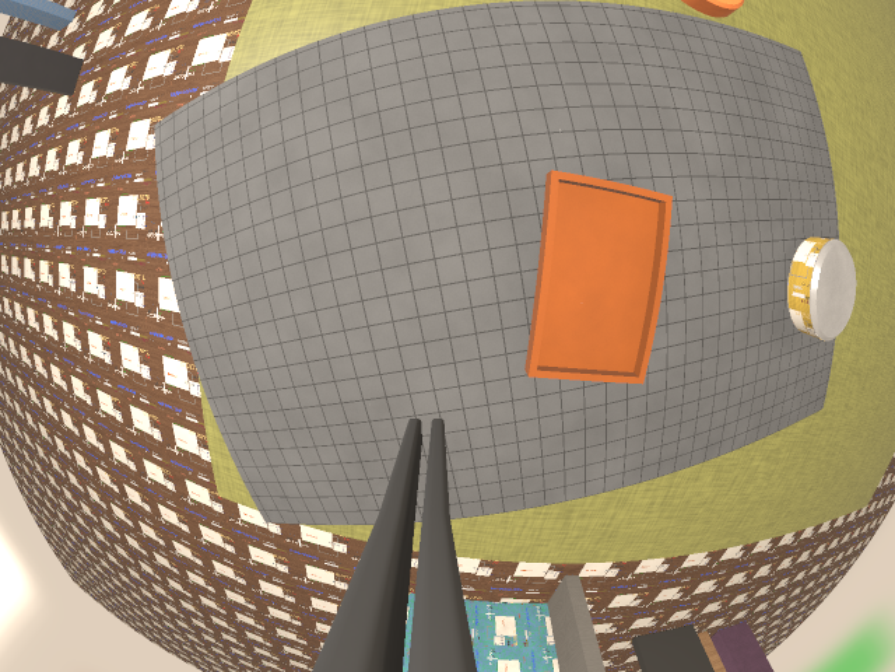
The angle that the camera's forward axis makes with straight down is 15 deg.
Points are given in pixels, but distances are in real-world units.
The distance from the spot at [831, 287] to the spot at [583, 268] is 225 millimeters.
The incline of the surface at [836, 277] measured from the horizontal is 0 deg.
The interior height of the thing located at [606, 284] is 9 millimeters.
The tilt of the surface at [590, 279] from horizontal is 0 deg.
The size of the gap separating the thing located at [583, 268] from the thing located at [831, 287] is 140 millimeters.
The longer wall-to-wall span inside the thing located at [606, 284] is 113 millimeters.
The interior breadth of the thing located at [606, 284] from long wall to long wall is 71 millimeters.
